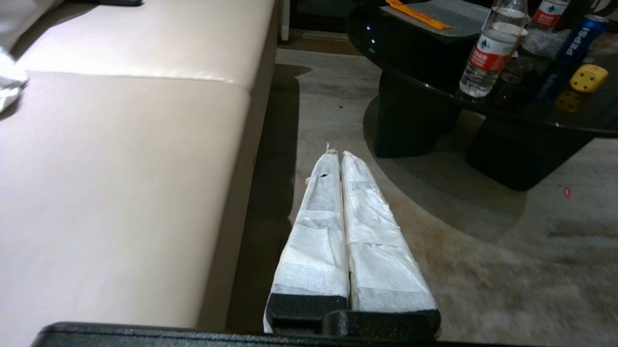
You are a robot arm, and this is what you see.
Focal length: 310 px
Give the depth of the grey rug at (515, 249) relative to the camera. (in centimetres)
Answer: It's 90.0 centimetres away.
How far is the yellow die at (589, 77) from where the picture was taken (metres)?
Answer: That's 0.718 metres.
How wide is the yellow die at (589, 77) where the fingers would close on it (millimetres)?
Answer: That'd be about 59 millimetres.
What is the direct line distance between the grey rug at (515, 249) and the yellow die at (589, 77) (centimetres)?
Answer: 47.9 centimetres or so.
